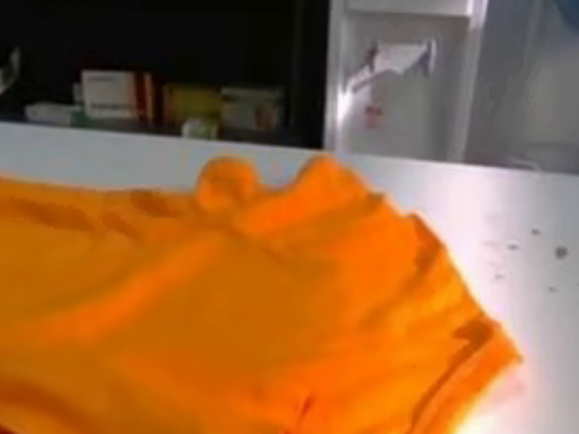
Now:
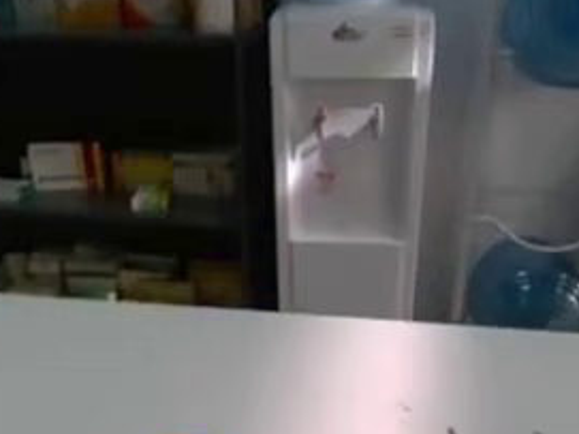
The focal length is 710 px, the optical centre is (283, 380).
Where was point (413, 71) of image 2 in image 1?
[468, 9]
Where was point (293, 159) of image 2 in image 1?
[344, 92]
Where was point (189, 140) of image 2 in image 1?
[238, 77]
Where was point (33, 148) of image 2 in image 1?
[86, 75]
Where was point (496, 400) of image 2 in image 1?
[569, 217]
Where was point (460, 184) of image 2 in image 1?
[499, 134]
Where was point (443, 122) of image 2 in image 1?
[488, 71]
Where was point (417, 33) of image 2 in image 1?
out of view
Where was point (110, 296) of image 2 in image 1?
hidden
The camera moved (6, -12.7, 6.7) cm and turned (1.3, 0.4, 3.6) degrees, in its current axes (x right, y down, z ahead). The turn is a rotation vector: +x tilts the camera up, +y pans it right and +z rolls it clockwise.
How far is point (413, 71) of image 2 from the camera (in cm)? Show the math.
Same point in image 1: (468, 9)
Lens distortion: small
Corrected for the turn = (468, 9) rotated by (-1.3, -0.4, -3.6) degrees = (438, 19)
Parallax in y = 19 − 71 = -52 px
Pixels from centre = 19 − 380 = -361 px
Depth = (focal length × move down − pixels from centre × move ahead) / parallax = (710 × (-12.7) − (-361) × 6.7) / (-52) = (-9017 − (-2418.7)) / (-52) = -6598.3 / (-52) = 126.9 cm
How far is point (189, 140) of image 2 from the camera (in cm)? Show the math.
Same point in image 1: (238, 77)
Lens distortion: small
Corrected for the turn = (238, 77) rotated by (-1.3, -0.4, -3.6) degrees = (215, 99)
Parallax in y = 99 − 140 = -41 px
Pixels from centre = 99 − 380 = -281 px
Depth = (focal length × move down − pixels from centre × move ahead) / parallax = (710 × (-12.7) − (-281) × 6.7) / (-41) = (-9017 − (-1882.7)) / (-41) = -7134.3 / (-41) = 174.0 cm
